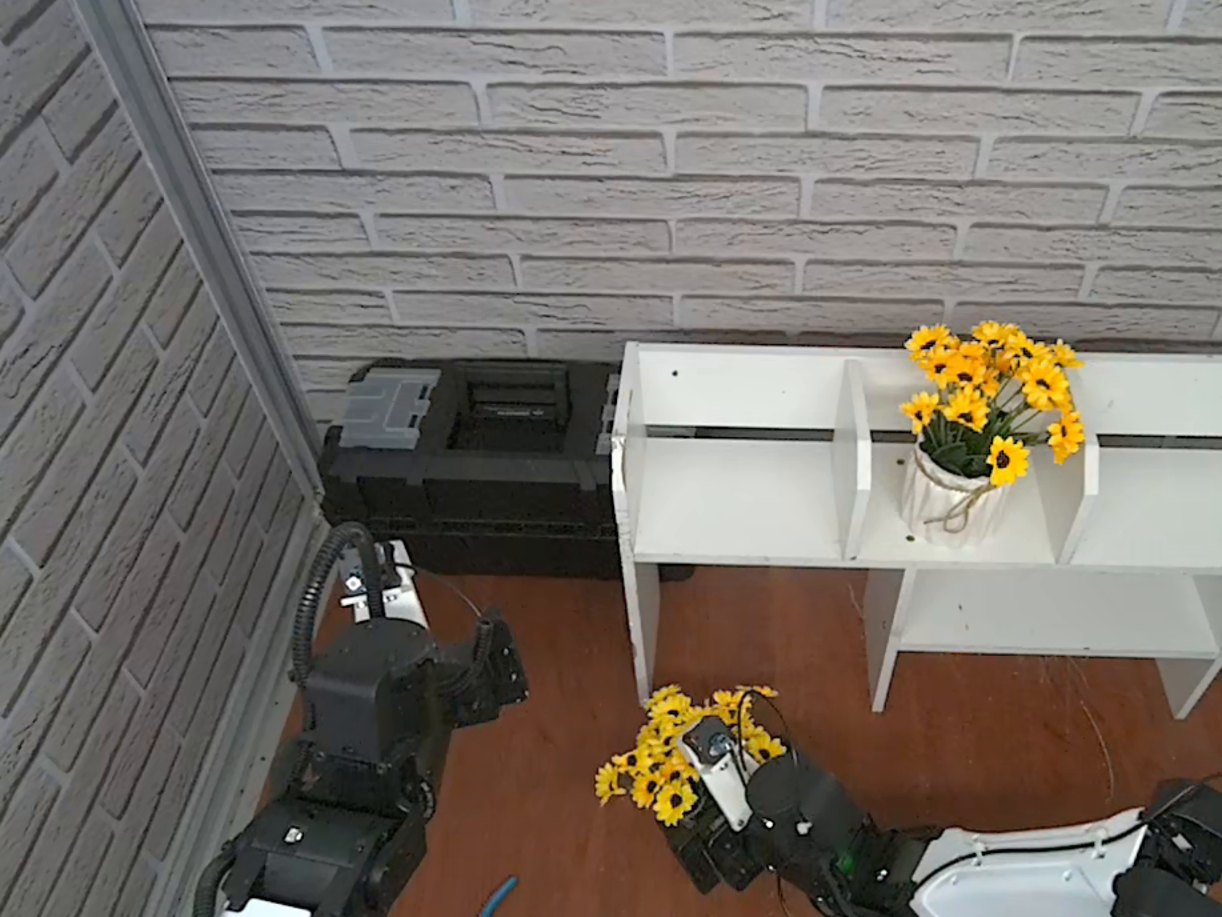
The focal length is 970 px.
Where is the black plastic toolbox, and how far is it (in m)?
(453, 467), 1.016 m
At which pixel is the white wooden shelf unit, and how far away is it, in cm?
(1192, 480), 90.2 cm
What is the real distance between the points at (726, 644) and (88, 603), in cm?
59.9
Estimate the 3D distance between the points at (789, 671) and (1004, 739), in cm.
23.7
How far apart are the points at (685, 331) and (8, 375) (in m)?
0.639
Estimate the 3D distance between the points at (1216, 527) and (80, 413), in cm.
98.6
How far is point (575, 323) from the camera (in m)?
1.112
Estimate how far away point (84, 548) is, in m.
0.822
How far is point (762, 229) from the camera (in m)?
1.014
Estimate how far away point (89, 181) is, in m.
0.826
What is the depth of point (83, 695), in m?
0.819
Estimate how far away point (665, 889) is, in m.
0.905
